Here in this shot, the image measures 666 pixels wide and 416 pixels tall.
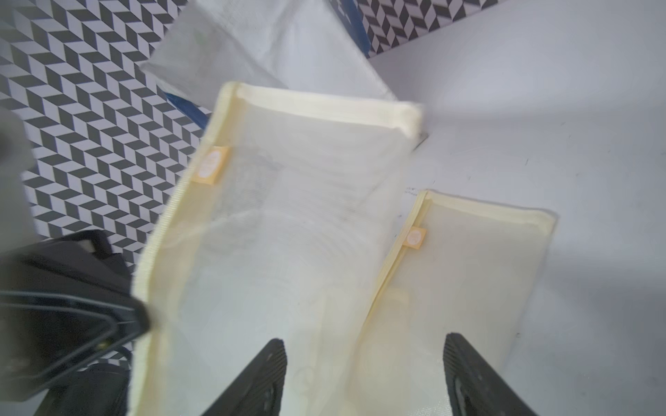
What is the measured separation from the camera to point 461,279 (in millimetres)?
187

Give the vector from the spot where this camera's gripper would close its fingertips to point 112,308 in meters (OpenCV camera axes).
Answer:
(-0.117, -0.009, 0.018)

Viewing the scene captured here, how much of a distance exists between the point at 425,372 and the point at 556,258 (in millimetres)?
117

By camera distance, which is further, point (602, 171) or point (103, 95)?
point (103, 95)

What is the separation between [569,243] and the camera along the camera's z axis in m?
0.15

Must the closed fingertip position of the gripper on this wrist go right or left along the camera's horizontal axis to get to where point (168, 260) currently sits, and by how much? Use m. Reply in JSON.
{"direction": "left", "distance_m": 0.107}

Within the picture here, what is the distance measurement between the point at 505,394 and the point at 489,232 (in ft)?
0.49

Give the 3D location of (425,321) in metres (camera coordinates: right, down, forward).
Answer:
(0.061, 0.079, 0.189)

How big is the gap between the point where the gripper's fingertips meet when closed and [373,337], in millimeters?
128

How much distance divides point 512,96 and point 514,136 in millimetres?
53

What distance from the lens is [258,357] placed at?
75 millimetres

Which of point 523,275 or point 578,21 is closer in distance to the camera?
point 523,275

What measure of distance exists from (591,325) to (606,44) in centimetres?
23.0

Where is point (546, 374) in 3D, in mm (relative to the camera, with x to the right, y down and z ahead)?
(112, 84, 133)

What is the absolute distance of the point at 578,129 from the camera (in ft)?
0.61

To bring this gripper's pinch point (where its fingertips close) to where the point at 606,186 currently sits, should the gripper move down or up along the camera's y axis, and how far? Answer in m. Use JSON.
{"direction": "up", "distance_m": 0.071}

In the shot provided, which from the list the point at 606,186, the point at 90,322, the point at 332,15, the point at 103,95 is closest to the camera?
the point at 90,322

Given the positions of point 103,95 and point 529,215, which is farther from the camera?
point 103,95

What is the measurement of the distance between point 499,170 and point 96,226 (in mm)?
741

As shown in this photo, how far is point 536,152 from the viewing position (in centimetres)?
19.7

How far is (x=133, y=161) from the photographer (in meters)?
0.51

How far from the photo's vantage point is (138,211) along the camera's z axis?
0.53 m

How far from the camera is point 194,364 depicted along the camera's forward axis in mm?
149

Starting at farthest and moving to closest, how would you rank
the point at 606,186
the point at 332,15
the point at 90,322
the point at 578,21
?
the point at 578,21
the point at 332,15
the point at 606,186
the point at 90,322

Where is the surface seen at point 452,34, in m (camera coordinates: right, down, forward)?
(0.157, -0.265, 0.359)

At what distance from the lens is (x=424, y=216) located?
236 mm

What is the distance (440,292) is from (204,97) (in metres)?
0.25
